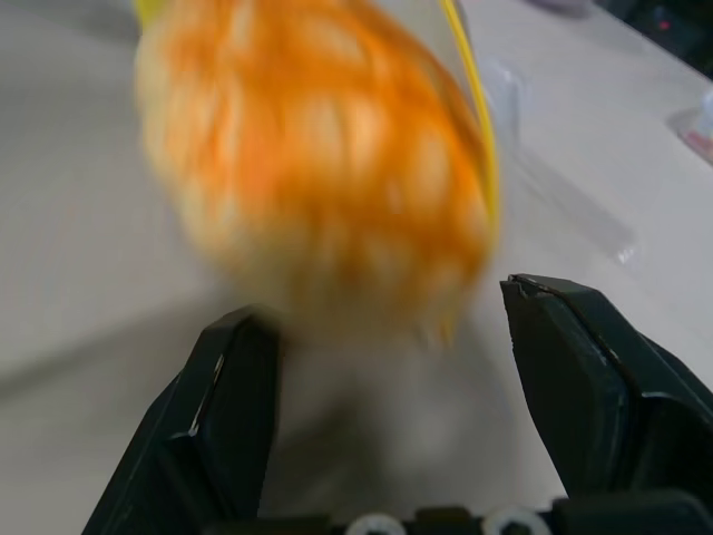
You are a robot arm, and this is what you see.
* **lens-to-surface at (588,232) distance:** 18 centimetres.
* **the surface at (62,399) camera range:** 8 centimetres.
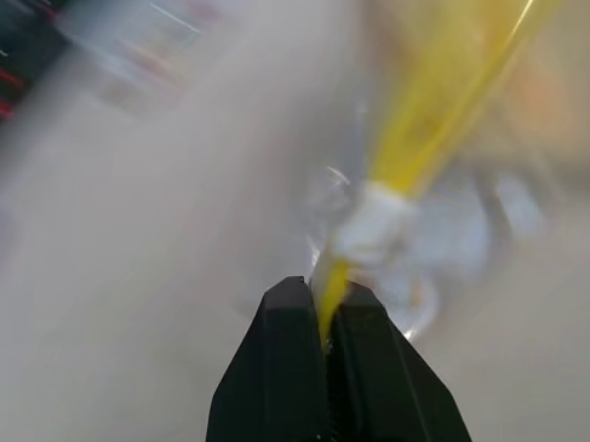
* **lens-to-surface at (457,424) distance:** 6 centimetres.
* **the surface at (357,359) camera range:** 7 centimetres.
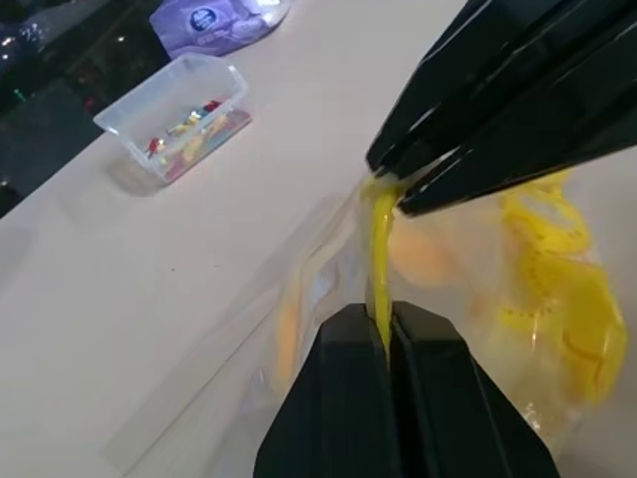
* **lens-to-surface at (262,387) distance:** 24 centimetres.
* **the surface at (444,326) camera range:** 8 centimetres.
